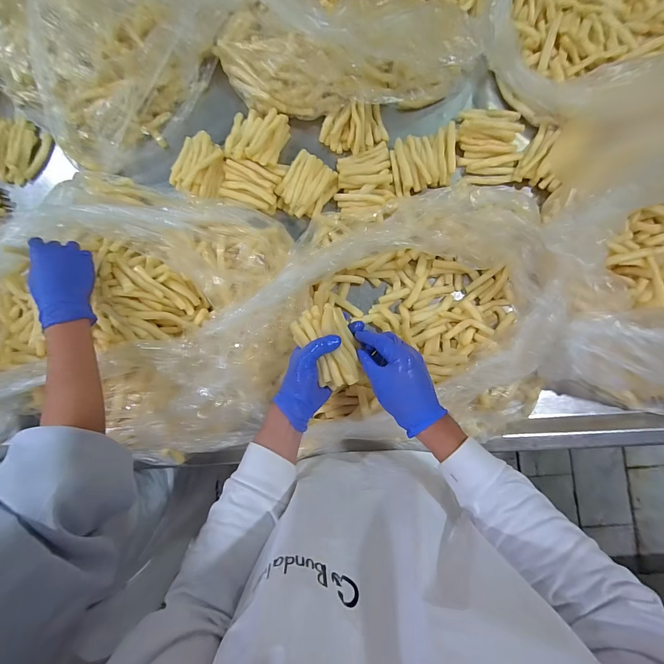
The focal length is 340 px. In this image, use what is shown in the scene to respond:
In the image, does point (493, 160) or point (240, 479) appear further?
point (493, 160)

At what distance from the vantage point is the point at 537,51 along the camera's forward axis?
2.048 feet

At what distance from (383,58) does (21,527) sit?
806mm

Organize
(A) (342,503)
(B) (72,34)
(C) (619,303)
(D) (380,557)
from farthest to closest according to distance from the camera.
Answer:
1. (B) (72,34)
2. (C) (619,303)
3. (A) (342,503)
4. (D) (380,557)

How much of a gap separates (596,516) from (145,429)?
1.70 metres

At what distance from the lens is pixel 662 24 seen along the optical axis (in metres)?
0.59

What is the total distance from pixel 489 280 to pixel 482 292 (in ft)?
0.08

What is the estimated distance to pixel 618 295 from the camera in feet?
1.67

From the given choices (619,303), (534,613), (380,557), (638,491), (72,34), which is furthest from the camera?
(638,491)

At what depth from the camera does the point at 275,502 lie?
16.46 inches

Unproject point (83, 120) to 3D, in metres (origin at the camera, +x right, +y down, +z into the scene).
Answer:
(-0.455, -0.387, 0.630)

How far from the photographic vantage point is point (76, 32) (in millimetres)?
591

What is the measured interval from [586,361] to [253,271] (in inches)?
20.99

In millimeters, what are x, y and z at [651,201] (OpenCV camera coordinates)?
(463, -189, 499)

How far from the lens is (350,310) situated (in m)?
0.63

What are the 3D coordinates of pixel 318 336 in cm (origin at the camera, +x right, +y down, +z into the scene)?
(-1.9, 0.6, 46.4)

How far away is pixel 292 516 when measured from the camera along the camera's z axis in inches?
14.86

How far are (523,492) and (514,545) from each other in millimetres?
53

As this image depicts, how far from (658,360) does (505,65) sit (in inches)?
21.46

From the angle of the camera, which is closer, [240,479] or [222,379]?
[240,479]

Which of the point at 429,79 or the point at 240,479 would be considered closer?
the point at 240,479

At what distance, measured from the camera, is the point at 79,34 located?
0.59m

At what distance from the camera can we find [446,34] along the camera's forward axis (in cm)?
54.5
